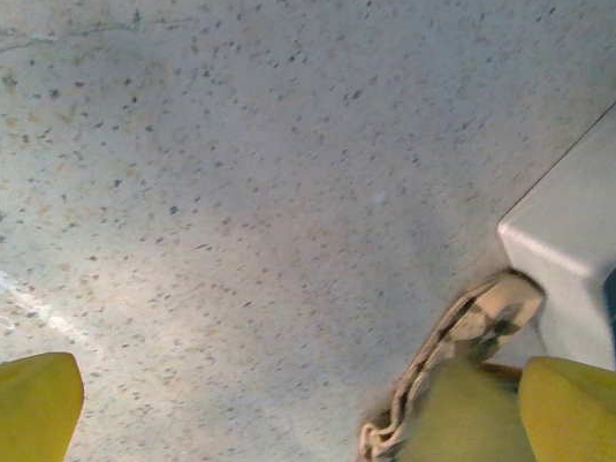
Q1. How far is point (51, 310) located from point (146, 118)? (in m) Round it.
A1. 0.09

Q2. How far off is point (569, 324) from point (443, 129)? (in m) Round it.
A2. 0.20

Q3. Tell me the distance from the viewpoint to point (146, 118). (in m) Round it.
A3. 0.18

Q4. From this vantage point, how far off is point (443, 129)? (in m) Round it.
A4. 0.26

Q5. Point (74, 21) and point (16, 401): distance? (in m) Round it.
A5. 0.13

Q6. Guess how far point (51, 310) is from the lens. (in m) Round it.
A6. 0.19

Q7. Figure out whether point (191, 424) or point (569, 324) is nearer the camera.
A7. point (191, 424)

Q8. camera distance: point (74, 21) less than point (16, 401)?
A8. no

